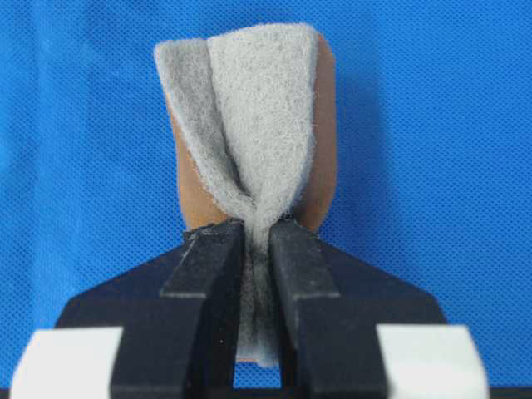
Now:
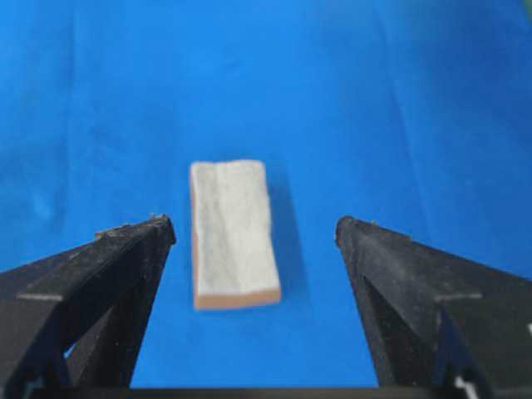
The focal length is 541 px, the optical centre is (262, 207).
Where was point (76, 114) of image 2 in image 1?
out of view
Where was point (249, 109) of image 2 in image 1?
out of view
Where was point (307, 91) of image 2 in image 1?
out of view
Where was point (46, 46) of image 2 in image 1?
out of view
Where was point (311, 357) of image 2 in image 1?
out of view
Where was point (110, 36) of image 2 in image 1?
out of view
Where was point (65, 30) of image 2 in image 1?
out of view
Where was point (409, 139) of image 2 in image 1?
out of view
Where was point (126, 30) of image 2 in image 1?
out of view
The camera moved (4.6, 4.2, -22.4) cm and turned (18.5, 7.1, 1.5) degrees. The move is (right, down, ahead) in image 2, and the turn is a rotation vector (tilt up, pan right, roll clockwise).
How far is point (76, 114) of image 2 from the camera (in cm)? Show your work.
Match in image 1: out of view, so can't triangulate
Depth ≈ 45.8 cm
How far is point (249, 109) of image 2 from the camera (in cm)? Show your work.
Match in image 1: out of view, so can't triangulate
Depth ≈ 47.6 cm
